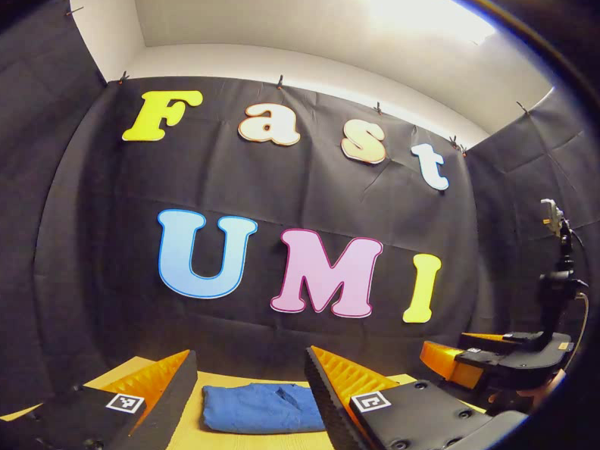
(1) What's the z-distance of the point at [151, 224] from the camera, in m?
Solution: 0.679 metres
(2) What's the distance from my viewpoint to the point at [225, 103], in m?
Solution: 0.821 metres
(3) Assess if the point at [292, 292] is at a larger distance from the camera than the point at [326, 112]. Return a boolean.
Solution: false
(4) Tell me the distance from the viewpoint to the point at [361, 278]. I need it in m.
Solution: 0.764 metres
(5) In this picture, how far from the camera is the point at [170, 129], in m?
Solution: 0.759 metres
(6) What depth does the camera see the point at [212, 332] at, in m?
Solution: 0.655 metres
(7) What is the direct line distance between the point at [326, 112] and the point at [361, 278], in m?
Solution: 0.717 metres
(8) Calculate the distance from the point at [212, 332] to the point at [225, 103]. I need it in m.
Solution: 0.957 metres
